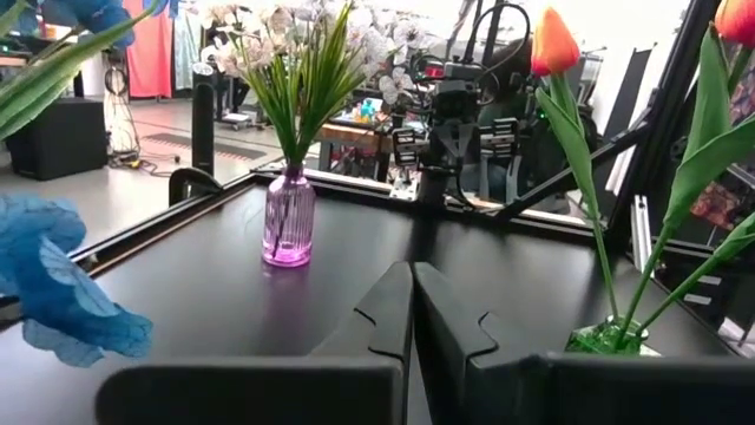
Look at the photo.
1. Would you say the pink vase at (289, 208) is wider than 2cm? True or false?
True
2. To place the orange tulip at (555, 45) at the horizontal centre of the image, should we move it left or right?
left
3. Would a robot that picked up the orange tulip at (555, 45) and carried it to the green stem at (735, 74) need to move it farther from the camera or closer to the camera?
closer
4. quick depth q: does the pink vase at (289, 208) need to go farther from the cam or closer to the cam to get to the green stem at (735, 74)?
closer
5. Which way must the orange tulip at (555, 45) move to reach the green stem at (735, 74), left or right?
right
